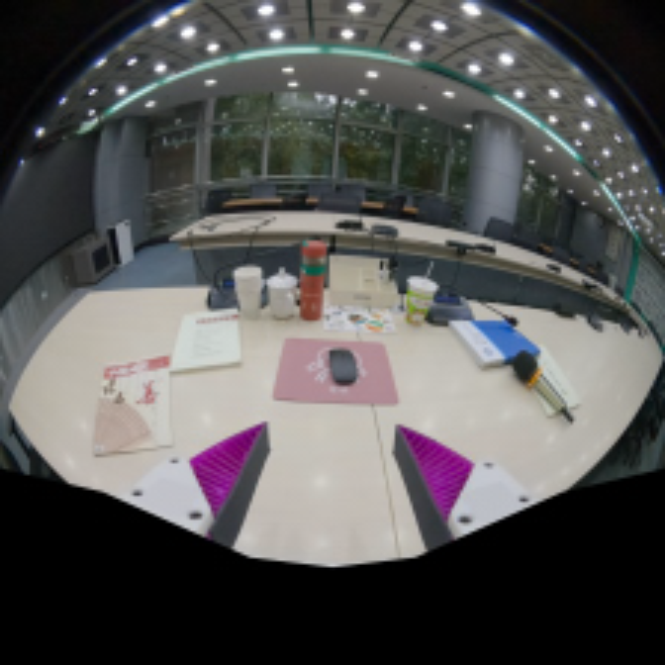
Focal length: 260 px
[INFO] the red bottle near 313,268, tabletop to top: 21.5 cm.
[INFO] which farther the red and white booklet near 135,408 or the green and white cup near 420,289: The green and white cup.
